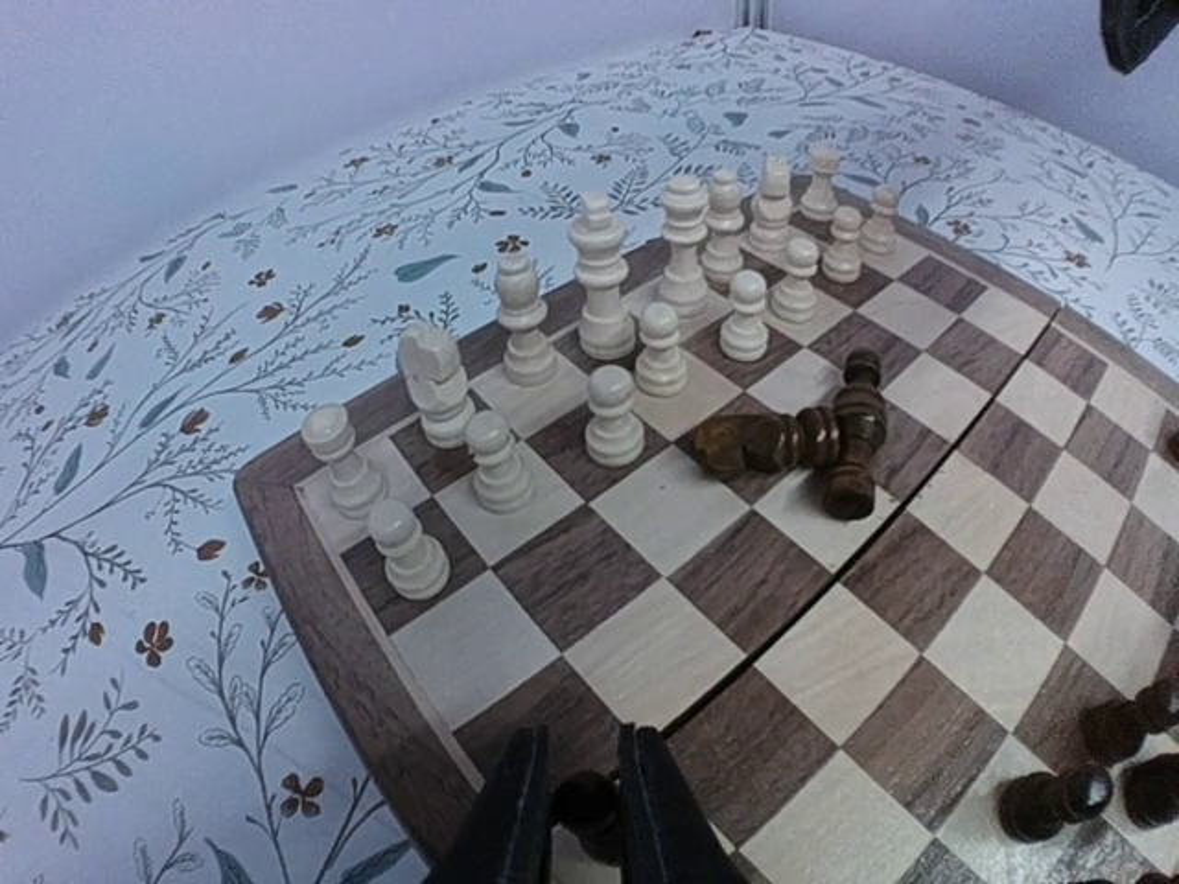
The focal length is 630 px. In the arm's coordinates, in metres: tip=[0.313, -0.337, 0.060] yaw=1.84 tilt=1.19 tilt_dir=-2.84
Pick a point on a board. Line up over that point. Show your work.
Board: at (829, 680)
Where the gripper would land: (604, 801)
Error right in the picture ≈ 0.052 m
Error up in the picture ≈ 0.019 m
Picture right, in the arm's axes = (cos(yaw), sin(yaw)) = (cos(1.84), sin(1.84)) = (-0.266, 0.964)
Picture up, in the arm's axes = (-sin(yaw), cos(yaw)) = (-0.964, -0.266)
Move = error right · picture right + error up · picture up = 0.052 · (-0.266, 0.964) + 0.019 · (-0.964, -0.266) = (-0.032, 0.045) m
New position = tip + move = (0.313, -0.337) + (-0.032, 0.045) = (0.281, -0.292) m
Length of the move = √((-0.032)² + 0.045²) = 0.055 m
Lined up before the move (within 0.02 m)? 0.055 ≥ 0.02, so no
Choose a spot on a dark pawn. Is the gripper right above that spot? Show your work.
Dark pawn: at (1038, 802)
Where the gripper would land: (604, 801)
Error right in the picture ≈ 0.090 m
Error up in the picture ≈ -0.020 m
Picture right, in the arm's axes = (cos(yaw), sin(yaw)) = (cos(1.84), sin(1.84)) = (-0.266, 0.964)
Picture up, in the arm's axes = (-sin(yaw), cos(yaw)) = (-0.964, -0.266)
Move = error right · picture right + error up · picture up = 0.090 · (-0.266, 0.964) + (-0.020) · (-0.964, -0.266) = (-0.005, 0.092) m
New position = tip + move = (0.313, -0.337) + (-0.005, 0.092) = (0.308, -0.245) m
Length of the move = √((-0.005)² + 0.092²) = 0.092 m
Lined up (within 0.02 m)? 0.092 ≥ 0.02, so no
